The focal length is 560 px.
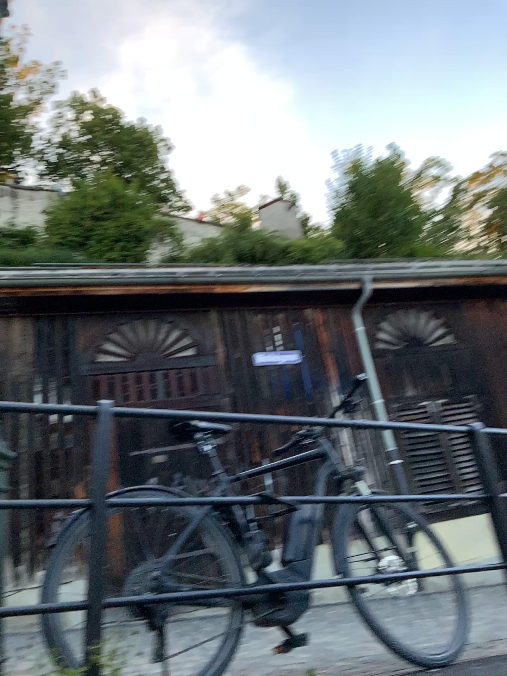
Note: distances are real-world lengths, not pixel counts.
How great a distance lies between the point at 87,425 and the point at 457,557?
1.80 m

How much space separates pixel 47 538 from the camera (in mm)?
1765

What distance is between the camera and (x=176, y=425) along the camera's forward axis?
2416 millimetres

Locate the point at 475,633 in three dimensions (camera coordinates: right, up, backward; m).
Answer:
(0.98, -1.33, -2.47)

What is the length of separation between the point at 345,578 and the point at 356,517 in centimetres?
24

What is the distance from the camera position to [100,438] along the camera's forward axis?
1.93 metres

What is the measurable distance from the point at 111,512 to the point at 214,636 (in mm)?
565

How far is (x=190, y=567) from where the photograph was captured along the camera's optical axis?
2.02m

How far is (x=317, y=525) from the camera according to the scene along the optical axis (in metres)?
2.30

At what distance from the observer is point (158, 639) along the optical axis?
179 centimetres

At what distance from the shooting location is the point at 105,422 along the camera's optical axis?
1972 millimetres

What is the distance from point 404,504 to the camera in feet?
7.82

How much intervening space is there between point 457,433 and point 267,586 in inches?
50.8

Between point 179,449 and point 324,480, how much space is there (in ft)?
2.19

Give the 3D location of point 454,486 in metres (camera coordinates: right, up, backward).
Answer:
(0.95, -0.73, -2.65)

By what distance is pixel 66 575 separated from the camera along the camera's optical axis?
175 centimetres

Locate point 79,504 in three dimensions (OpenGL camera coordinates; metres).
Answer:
(-0.55, -0.56, -1.80)
